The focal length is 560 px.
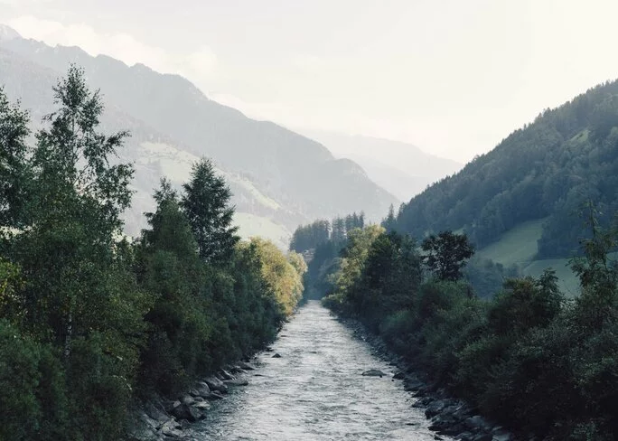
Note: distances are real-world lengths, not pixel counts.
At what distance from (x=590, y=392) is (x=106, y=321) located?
26.0 m

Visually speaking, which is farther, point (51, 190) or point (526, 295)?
point (526, 295)

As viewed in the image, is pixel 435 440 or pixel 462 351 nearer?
pixel 435 440

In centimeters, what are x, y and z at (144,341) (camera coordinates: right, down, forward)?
(-1129, 826, 3853)

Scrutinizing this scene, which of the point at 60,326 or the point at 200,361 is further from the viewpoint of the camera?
the point at 200,361

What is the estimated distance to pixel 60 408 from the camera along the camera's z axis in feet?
83.8

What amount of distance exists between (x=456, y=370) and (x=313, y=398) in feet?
45.5

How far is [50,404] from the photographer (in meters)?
25.0

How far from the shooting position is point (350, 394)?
5691cm

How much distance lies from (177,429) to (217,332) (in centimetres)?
2010

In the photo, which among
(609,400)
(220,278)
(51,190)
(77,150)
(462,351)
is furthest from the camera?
(220,278)

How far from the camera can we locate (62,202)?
3191 cm

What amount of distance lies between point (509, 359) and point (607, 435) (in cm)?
1440

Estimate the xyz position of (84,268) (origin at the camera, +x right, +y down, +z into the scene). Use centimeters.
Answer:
(-1213, 261, 3041)

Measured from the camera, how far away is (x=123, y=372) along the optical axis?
33812mm

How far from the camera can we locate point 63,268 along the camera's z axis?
29359mm

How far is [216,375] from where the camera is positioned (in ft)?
202

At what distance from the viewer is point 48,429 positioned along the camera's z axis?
24844 millimetres

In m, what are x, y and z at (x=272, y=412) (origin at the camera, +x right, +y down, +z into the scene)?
(-3.16, 16.56, 48.53)

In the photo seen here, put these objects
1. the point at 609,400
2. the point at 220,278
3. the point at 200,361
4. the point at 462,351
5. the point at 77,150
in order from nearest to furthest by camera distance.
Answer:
the point at 609,400, the point at 77,150, the point at 462,351, the point at 200,361, the point at 220,278

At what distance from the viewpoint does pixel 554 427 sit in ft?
104

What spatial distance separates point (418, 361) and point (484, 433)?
98.0 ft

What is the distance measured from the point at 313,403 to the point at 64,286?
98.3ft
